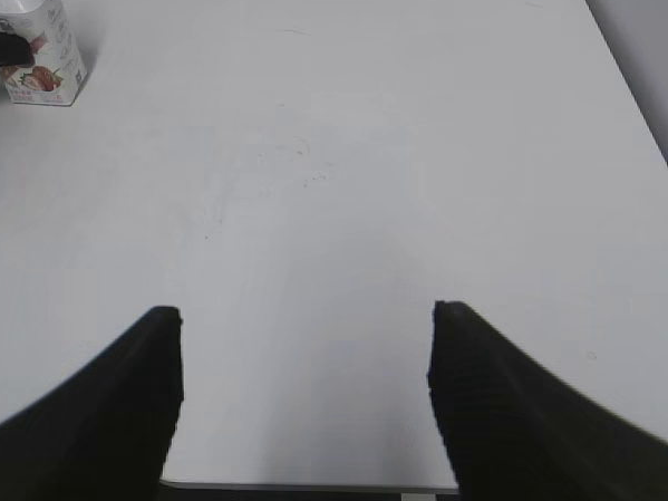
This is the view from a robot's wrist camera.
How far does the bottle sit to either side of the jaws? 205 mm left
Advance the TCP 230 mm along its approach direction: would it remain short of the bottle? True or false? True
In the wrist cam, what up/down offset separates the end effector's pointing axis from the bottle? 52 mm up
